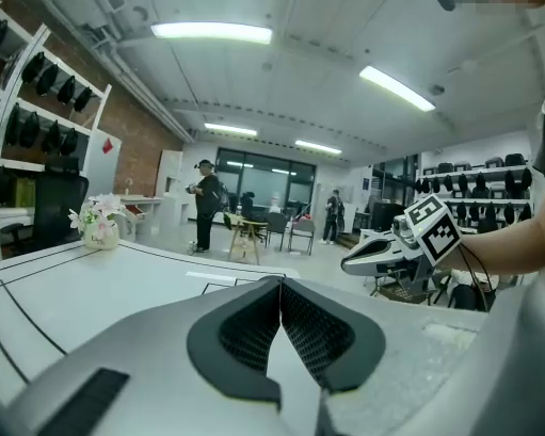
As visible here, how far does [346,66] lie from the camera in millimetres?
1303

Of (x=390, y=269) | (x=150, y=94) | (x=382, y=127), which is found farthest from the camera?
(x=382, y=127)

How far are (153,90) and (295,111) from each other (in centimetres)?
302.5

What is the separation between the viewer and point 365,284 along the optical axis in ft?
6.959

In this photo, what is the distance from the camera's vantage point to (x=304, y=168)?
4406 millimetres

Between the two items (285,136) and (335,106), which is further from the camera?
(285,136)

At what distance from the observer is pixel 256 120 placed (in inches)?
121.24

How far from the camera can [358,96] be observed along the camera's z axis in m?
1.940

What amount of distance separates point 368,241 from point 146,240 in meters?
3.370

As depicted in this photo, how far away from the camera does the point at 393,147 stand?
339.1 centimetres

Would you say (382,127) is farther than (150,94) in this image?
Yes

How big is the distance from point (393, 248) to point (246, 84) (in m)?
3.030

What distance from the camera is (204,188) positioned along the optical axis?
92.70 inches

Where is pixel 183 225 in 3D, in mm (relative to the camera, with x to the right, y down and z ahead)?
(-2413, 245, 4156)

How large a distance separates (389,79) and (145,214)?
3.814m

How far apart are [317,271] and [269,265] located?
780 mm

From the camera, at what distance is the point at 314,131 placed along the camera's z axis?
10.805ft

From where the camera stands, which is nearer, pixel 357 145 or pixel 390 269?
pixel 390 269

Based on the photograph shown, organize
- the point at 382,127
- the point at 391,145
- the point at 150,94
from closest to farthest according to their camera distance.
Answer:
the point at 150,94 → the point at 382,127 → the point at 391,145

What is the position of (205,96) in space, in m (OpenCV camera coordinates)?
(-1.387, -2.382, 2.561)

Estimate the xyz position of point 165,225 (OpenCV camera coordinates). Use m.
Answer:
(-2.567, 0.232, 3.550)

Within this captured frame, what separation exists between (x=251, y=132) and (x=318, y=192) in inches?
99.79

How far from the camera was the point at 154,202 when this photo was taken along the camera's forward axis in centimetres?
279.2
